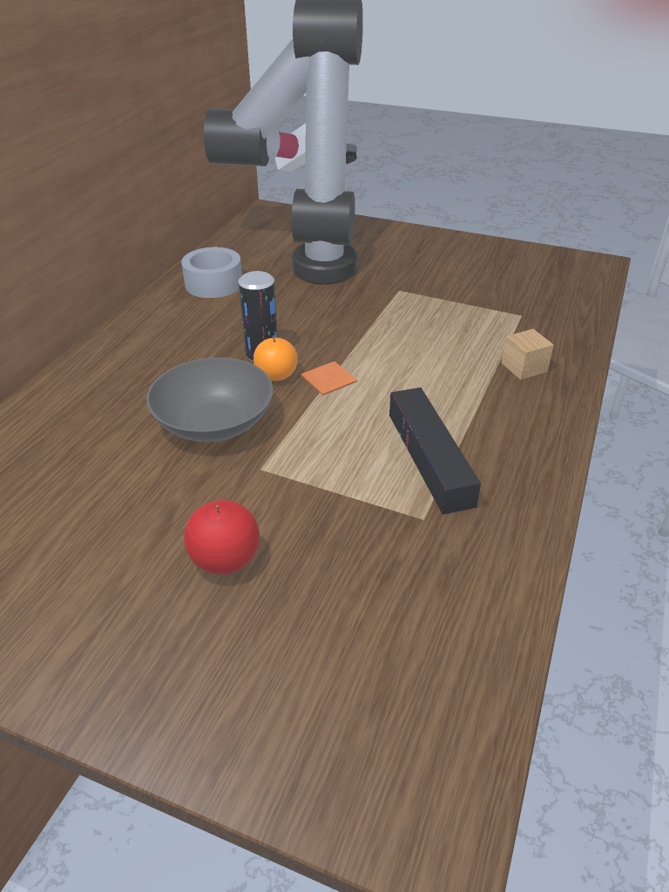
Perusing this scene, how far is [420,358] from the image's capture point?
1.133 m

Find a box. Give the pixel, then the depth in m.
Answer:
(434, 451), 0.897 m

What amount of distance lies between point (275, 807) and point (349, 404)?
0.571m

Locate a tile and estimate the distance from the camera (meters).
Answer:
(328, 378), 1.086 meters

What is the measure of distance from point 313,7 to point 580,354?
2.266 feet

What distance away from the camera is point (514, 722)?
669mm

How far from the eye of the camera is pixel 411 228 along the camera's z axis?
1506 mm

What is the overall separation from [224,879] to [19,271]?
3.779ft

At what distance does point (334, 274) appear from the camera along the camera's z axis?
51.50 inches

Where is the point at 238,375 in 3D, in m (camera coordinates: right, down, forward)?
(-0.140, -0.103, 1.044)

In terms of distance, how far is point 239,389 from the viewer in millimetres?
1042

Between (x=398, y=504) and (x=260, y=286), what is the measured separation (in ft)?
1.274

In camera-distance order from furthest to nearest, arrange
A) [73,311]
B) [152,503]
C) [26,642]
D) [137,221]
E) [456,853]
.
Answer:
[137,221]
[73,311]
[152,503]
[26,642]
[456,853]

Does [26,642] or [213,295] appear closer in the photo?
[26,642]

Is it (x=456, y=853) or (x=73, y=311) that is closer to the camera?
(x=456, y=853)

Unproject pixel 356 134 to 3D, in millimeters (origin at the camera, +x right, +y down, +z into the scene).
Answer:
(147, -2061, 4748)

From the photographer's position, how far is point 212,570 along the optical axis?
30.37 inches

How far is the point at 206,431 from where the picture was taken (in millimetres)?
916

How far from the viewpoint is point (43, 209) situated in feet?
3.397
